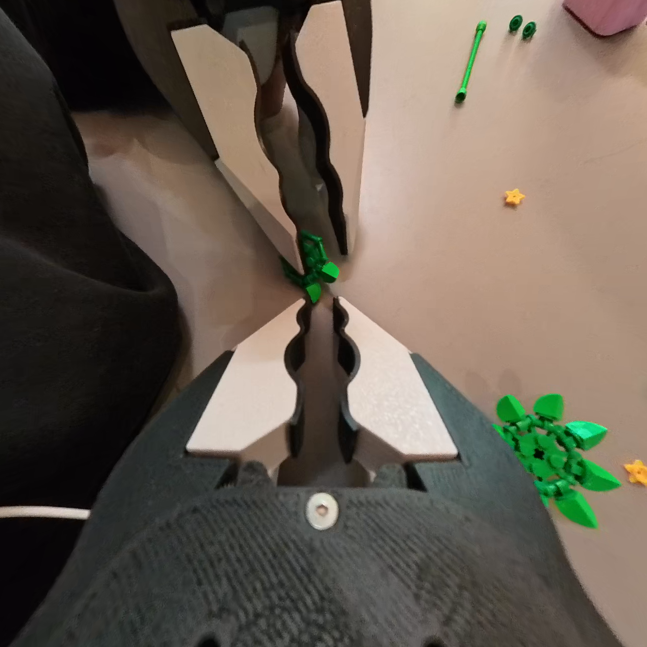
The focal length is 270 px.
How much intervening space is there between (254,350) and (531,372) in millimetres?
135

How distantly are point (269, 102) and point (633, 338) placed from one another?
0.771ft

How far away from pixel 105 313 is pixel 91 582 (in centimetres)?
10.0

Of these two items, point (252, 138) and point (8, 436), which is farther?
point (252, 138)

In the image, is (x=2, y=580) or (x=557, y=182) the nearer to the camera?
(x=2, y=580)

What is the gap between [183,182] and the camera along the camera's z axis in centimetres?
19.1

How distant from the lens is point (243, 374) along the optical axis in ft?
0.28

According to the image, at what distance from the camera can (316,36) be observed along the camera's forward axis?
0.11m

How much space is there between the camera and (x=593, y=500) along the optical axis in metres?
0.12

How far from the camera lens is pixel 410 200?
16.9 centimetres

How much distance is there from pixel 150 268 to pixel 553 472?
0.22 metres

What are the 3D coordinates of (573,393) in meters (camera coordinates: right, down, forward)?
(0.121, 0.034, 0.131)

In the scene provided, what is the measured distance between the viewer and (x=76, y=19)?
0.581ft

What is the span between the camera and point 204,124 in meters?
0.11

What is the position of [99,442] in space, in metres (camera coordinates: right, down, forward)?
(-0.090, 0.048, 0.109)

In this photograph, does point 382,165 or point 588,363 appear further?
point 382,165

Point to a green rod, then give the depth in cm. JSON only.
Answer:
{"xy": [470, 63], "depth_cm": 18.6}

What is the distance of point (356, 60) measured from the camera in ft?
0.39
